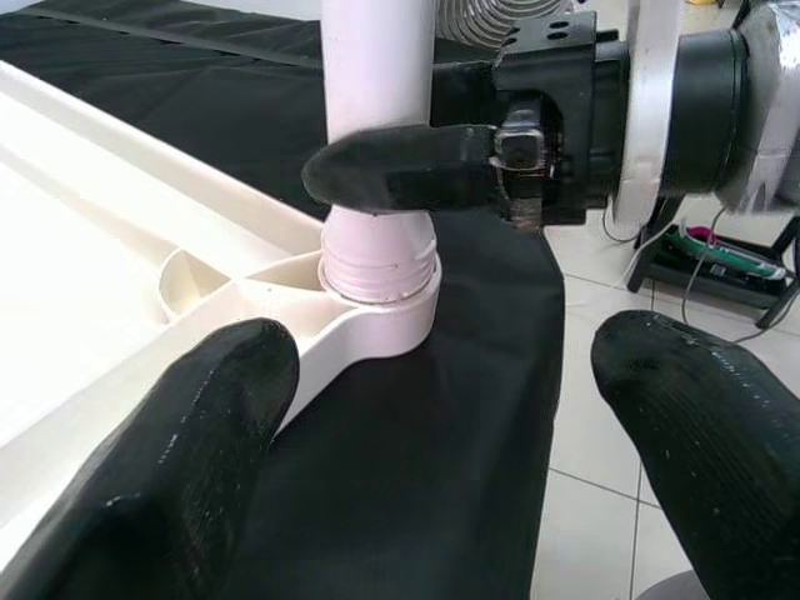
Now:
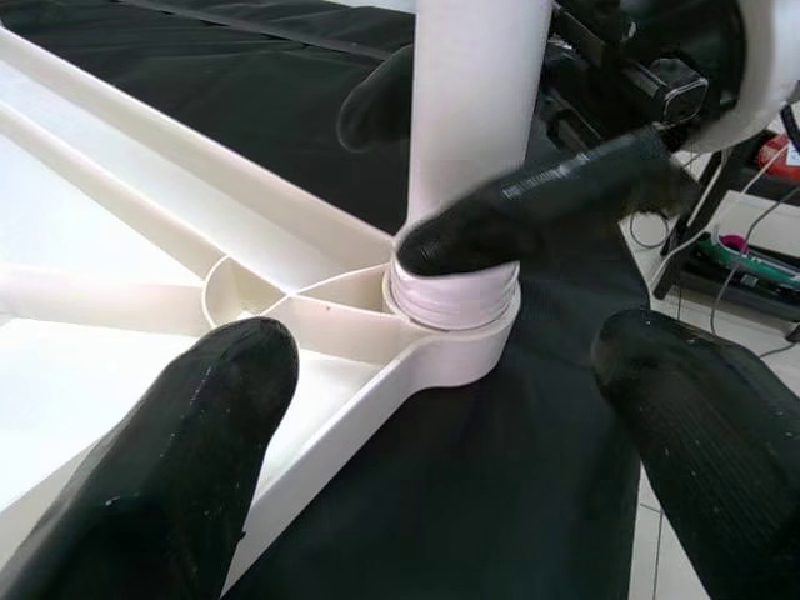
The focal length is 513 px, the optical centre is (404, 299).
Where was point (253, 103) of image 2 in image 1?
[201, 117]
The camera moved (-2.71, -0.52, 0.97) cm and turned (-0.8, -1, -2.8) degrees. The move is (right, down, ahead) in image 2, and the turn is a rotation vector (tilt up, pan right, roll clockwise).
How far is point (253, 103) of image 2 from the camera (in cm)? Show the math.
Same point in image 1: (201, 117)
Lens distortion: small
Corrected for the turn = (201, 117) rotated by (0.8, 1, 2.8) degrees = (220, 101)
Shift in x = 220 − 253 = -33 px
Pixels from centre = 220 − 404 = -184 px
Depth = (focal length × move right − pixels from centre × move ahead) / shift = (513 × (-2.71) − (-184) × 0.97) / (-33) = (-1390.23 − (-178.48)) / (-33) = -1211.75 / (-33) = 36.7 cm
